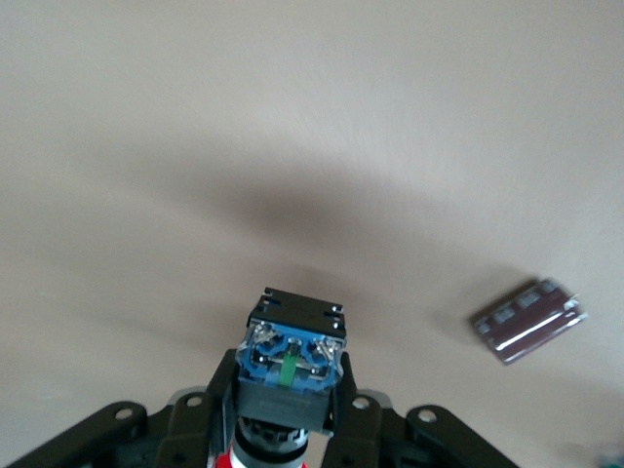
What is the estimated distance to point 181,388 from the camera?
0.813 feet

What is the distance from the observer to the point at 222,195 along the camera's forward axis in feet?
0.735

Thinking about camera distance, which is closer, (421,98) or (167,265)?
(421,98)

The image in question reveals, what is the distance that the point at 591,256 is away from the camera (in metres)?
0.226

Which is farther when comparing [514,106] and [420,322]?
[420,322]

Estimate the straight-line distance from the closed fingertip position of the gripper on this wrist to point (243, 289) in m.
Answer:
0.083

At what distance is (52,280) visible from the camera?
9.29 inches

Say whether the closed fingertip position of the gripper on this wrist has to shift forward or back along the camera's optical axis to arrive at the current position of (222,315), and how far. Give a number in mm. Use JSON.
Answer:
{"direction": "forward", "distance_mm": 74}

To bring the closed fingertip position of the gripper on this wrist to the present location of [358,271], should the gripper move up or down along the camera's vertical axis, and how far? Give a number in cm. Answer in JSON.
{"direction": "up", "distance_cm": 3.8}

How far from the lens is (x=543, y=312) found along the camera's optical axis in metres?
0.211

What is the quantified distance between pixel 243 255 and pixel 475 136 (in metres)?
0.153

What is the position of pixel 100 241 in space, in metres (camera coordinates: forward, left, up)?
(0.231, 0.131, -0.004)

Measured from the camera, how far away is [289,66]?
210 millimetres

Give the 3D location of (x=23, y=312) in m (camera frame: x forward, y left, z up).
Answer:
(0.240, 0.187, -0.050)

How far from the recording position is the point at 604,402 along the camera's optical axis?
24.4 centimetres

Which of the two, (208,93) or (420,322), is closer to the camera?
(208,93)

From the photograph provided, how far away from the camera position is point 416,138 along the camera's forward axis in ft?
0.708

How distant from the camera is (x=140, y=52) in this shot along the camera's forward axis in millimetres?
210

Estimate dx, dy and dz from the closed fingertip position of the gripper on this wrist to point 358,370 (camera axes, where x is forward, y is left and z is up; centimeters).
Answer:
(7.9, -3.9, -2.7)

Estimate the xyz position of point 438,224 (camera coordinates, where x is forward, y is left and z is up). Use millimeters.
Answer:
(225, -74, 6)

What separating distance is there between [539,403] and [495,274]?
3.74 inches

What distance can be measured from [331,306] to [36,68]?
0.706ft

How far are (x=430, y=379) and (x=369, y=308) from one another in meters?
0.064

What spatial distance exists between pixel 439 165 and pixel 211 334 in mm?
175

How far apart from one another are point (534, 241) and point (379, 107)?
123 mm
